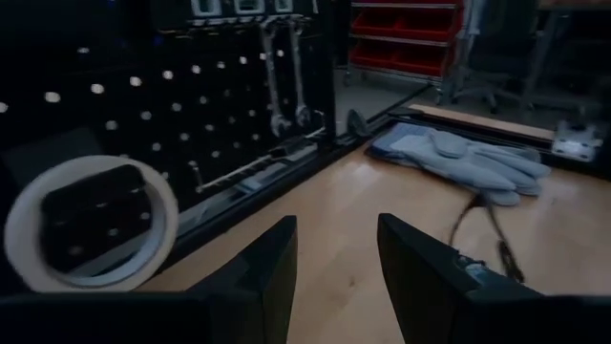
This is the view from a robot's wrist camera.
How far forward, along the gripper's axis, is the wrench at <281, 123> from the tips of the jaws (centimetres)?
31.7 cm.
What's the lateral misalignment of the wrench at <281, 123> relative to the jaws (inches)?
Left 1.8 in.
